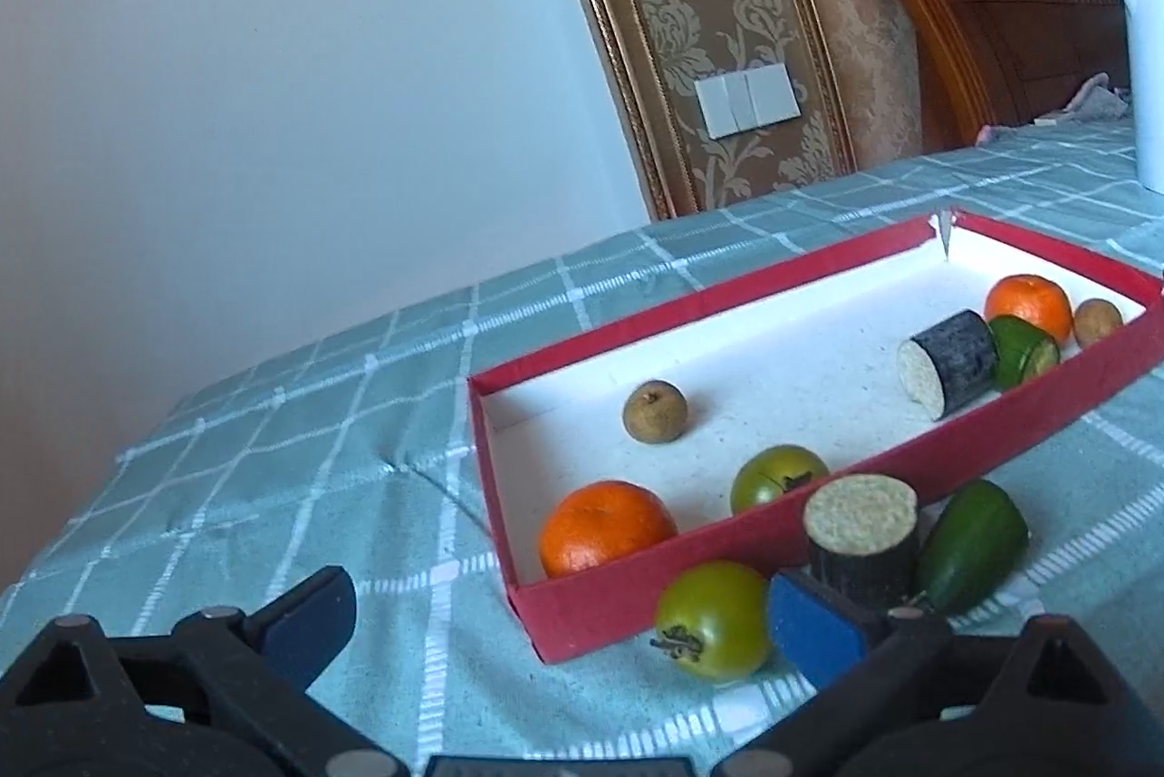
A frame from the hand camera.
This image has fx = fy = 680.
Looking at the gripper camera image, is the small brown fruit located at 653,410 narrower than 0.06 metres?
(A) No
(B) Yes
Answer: (B) Yes
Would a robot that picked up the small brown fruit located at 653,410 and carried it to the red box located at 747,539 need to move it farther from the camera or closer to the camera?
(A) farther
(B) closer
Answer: (B) closer
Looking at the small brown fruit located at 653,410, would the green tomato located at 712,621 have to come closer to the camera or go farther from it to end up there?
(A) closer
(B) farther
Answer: (B) farther
